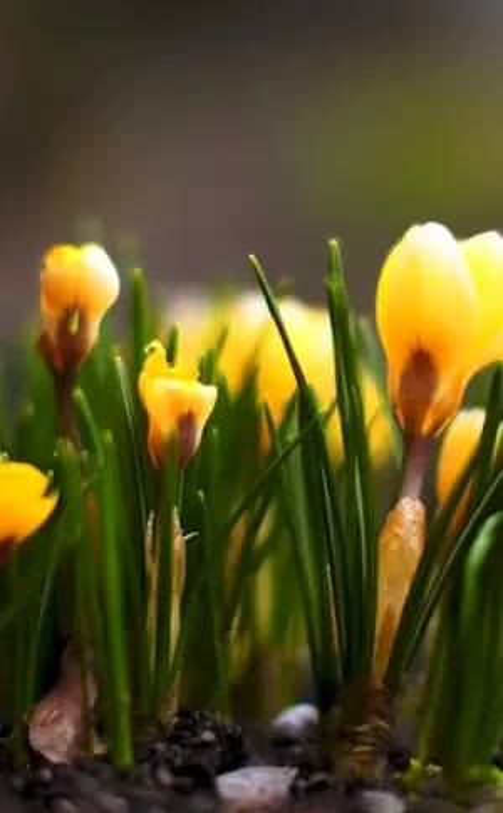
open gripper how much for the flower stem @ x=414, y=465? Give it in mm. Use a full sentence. A grasp on the flower stem @ x=414, y=465 requires a jaw opening of about 5 mm.
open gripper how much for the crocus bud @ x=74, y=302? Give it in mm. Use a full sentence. A grasp on the crocus bud @ x=74, y=302 requires a jaw opening of about 15 mm.
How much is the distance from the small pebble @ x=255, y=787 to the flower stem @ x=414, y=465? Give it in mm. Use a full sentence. distance from the small pebble @ x=255, y=787 to the flower stem @ x=414, y=465 is roughly 77 mm
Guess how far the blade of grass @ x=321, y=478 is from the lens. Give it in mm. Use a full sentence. The photo places the blade of grass @ x=321, y=478 at a depth of 414 mm.
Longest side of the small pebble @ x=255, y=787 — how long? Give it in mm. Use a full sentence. Based on the photo, the length of the small pebble @ x=255, y=787 is estimated at 15 mm.
